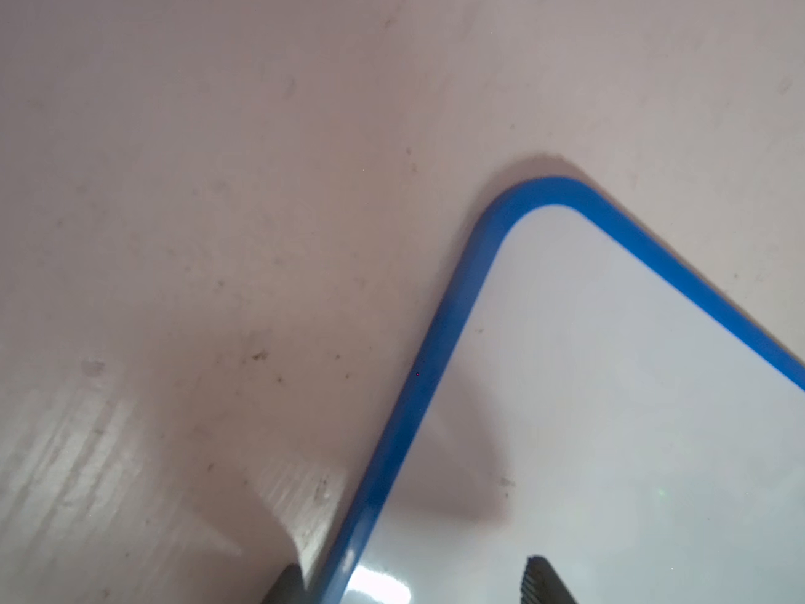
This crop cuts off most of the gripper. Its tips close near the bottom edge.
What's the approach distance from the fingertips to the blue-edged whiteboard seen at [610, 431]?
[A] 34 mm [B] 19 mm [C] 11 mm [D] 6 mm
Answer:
[A] 34 mm
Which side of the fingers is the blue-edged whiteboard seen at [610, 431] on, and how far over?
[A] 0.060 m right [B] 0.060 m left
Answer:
[A] 0.060 m right
